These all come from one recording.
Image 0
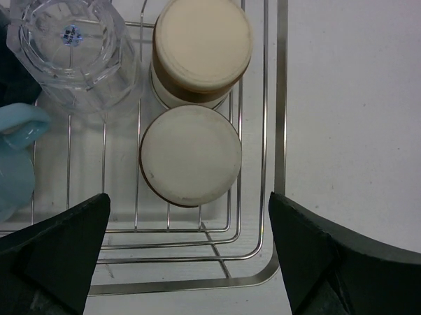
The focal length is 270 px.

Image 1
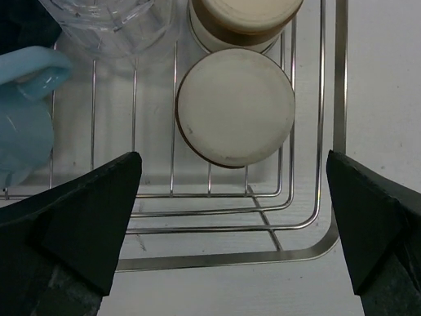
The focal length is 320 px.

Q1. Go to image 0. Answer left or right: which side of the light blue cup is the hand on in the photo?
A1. right

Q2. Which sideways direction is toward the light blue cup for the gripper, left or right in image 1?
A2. left

